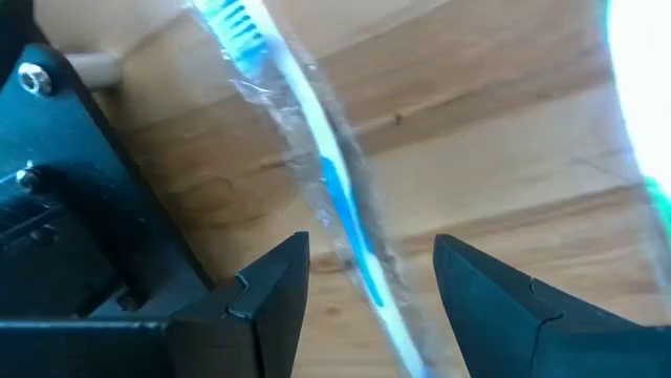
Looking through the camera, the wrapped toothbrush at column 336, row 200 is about 5 inches away.
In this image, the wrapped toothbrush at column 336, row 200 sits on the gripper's left.
